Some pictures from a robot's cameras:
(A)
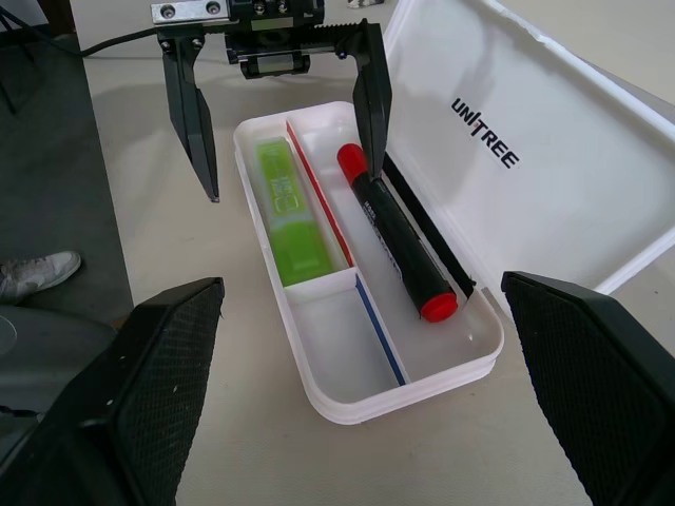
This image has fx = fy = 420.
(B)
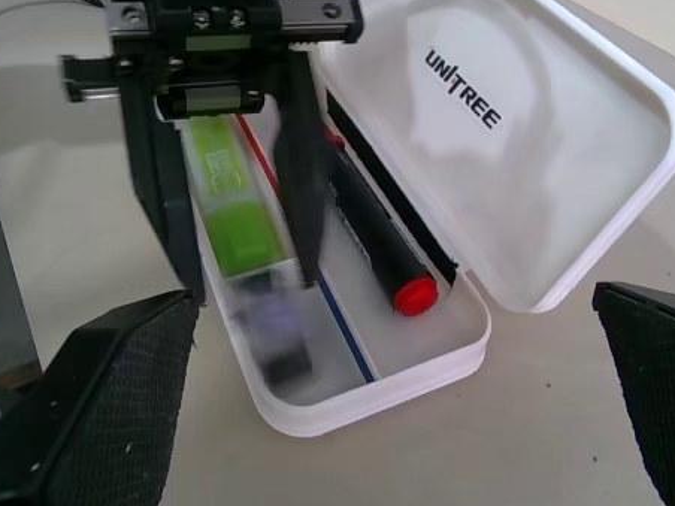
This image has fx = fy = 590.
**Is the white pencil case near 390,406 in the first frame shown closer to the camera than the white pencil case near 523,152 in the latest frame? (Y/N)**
Y

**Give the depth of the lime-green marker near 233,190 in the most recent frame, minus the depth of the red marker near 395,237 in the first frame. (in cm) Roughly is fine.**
4 cm

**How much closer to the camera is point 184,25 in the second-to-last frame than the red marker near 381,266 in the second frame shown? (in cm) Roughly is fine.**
5 cm

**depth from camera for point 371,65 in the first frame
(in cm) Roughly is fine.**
20 cm

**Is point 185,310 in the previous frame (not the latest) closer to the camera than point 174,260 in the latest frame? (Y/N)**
Y

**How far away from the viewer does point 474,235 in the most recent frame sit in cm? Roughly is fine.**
23 cm

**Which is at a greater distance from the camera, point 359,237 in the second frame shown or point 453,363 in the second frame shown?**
point 359,237 in the second frame shown

